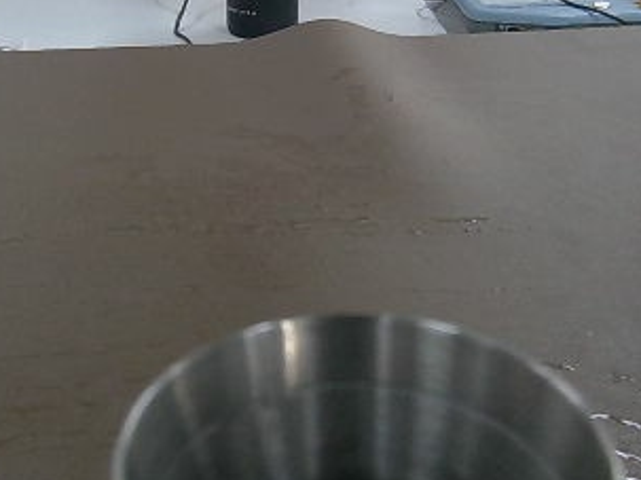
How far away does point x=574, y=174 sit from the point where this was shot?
0.426 meters
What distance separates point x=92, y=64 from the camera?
0.547 meters
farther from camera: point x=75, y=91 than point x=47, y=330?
yes
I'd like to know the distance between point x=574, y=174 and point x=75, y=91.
0.257 meters
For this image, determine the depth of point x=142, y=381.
0.294 meters
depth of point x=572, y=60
0.560 meters
